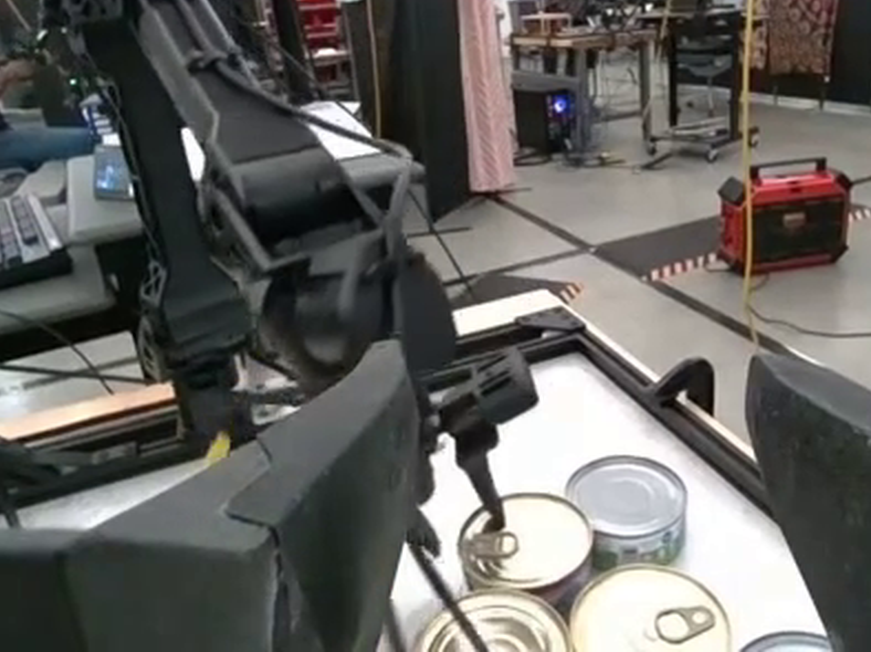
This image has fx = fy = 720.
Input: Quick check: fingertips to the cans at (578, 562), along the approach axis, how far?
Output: ~24.6 centimeters
